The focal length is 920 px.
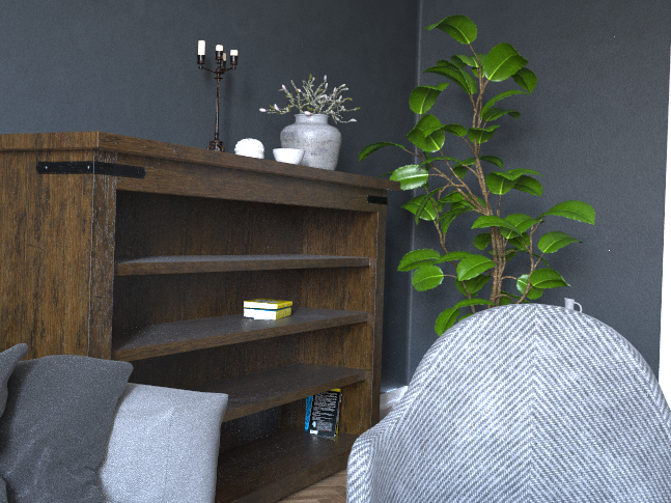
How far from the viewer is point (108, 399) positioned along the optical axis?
5.95ft

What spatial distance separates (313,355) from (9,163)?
1.94 meters

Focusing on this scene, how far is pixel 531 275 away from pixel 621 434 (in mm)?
2093

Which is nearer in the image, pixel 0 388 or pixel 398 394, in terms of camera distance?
pixel 0 388

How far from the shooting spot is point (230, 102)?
356 cm

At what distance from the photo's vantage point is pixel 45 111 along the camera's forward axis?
267cm

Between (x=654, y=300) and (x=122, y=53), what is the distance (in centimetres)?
304

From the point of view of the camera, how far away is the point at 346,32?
4.46m

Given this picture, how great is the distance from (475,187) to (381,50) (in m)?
0.94

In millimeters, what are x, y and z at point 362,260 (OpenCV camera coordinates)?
(110, 38, 3775)

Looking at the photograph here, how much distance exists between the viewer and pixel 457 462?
184 cm

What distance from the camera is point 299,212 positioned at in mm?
4001

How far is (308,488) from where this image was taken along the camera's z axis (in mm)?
3390

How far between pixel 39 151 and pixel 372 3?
109 inches

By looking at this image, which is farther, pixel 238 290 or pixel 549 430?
pixel 238 290

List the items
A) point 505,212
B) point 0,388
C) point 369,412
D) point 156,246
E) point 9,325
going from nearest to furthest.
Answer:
point 0,388, point 9,325, point 156,246, point 369,412, point 505,212

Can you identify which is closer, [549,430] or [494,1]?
[549,430]

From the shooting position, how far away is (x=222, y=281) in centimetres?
348

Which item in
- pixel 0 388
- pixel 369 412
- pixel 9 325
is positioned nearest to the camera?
pixel 0 388

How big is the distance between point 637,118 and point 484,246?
1.19m

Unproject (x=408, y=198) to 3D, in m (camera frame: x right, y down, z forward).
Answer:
(0.41, -0.30, 5.25)

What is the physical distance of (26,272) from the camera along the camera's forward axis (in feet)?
7.70

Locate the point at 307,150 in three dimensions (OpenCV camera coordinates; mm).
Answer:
(-108, -386, 3516)
